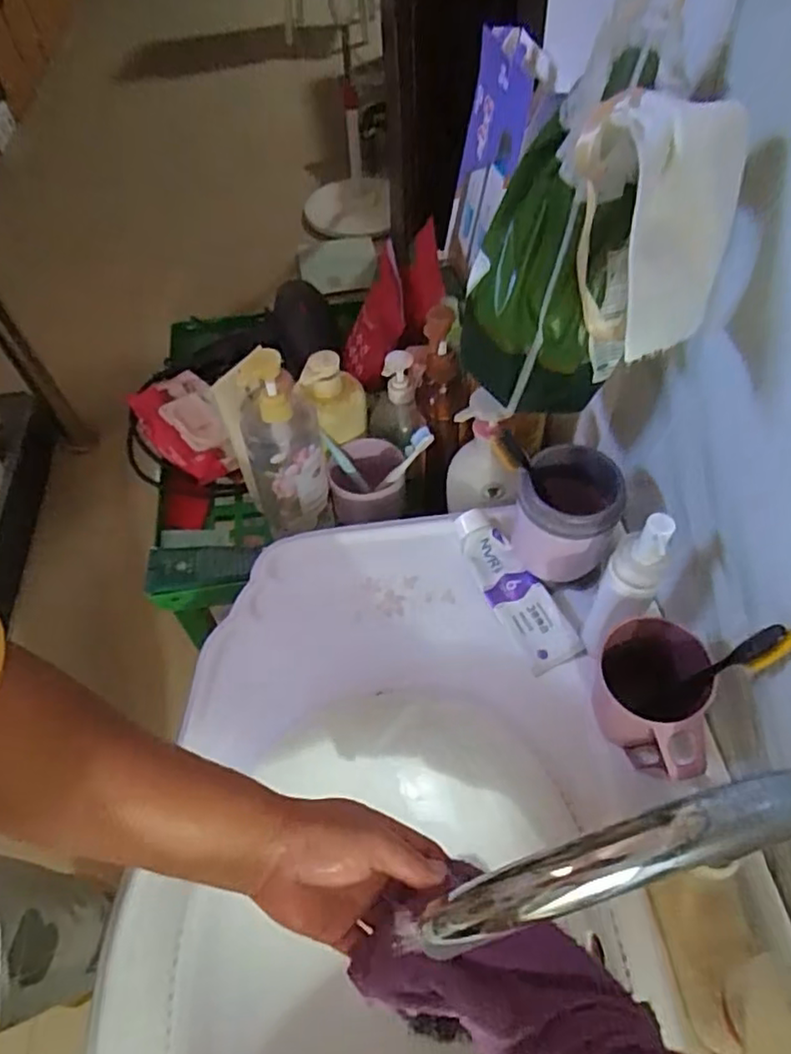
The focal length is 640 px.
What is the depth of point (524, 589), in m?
0.592
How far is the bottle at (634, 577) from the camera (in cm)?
50.9
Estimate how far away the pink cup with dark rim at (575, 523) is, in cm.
57.9
